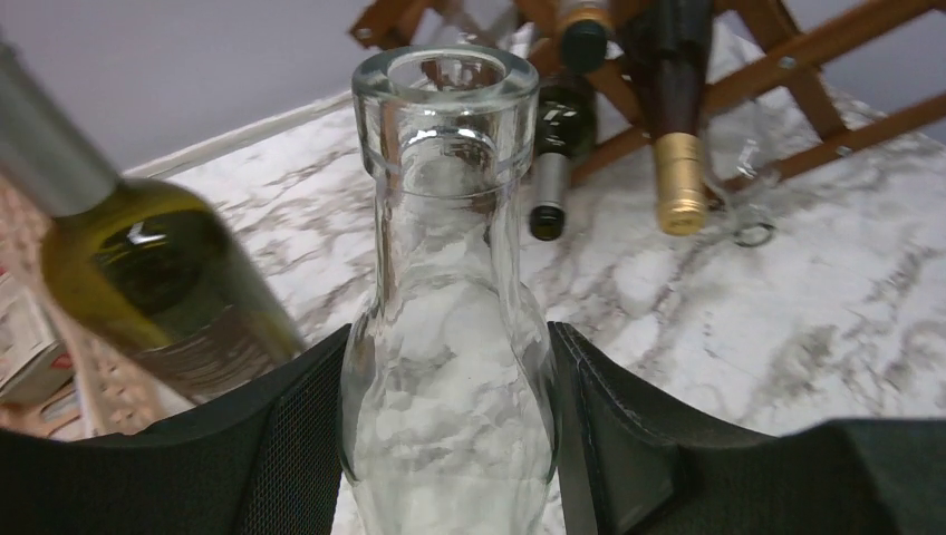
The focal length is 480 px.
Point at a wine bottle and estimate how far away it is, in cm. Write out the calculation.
Location: (586, 28)
Edge pixels: (559, 37), (609, 37)
Size in pixels = 609 - 559 = 50 px
True size: about 2.6 cm
Distance from the camera = focal length * true size / size in pixels = 480 * 2.6 / 50 = 25.0 cm
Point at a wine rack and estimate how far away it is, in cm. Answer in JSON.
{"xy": [799, 50], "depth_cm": 32.8}
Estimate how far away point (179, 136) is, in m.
0.522
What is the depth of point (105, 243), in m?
0.180
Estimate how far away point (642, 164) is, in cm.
50.0
